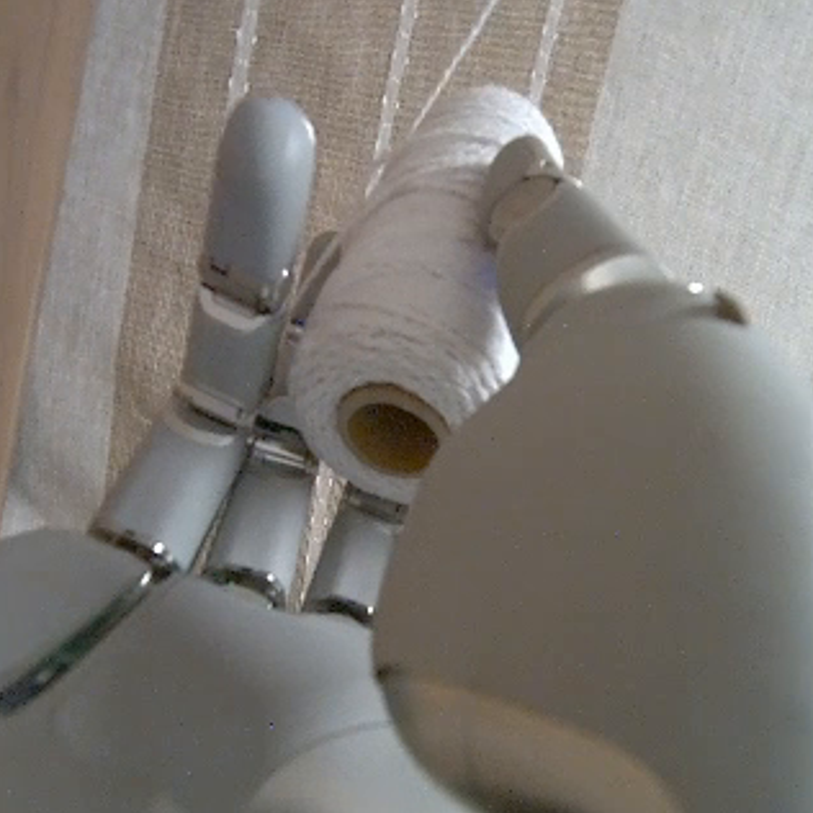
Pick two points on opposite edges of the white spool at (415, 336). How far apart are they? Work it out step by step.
Actual span ≈ 9.5 cm
Opposite edges: (357, 484), (510, 94)
Apparent span = √((510 − 357)² + (484 − 94)²) = 419 px
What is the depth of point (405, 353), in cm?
10.1
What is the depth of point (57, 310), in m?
0.392
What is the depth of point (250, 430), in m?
0.118
